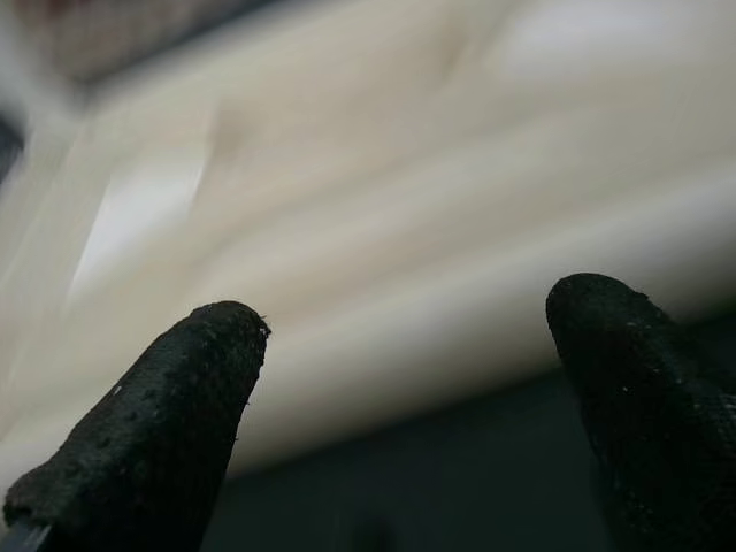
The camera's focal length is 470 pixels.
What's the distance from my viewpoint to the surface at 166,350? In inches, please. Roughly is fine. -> 3 inches.
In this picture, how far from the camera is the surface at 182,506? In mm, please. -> 65 millimetres.
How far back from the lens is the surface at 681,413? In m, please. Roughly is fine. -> 0.06 metres.
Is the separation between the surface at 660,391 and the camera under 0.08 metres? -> Yes.
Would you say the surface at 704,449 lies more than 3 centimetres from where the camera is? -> Yes.
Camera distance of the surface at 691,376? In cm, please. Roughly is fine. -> 6 centimetres.
